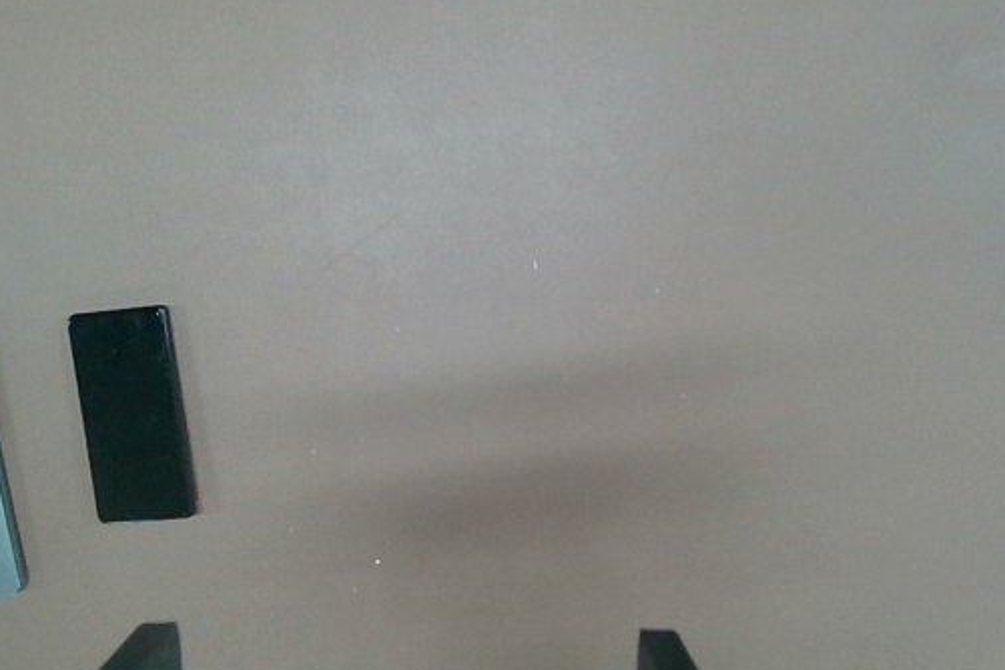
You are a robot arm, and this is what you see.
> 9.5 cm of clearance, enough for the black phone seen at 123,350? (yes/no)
yes
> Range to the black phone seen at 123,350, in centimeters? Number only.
55.8
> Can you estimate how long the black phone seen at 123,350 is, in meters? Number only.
0.155
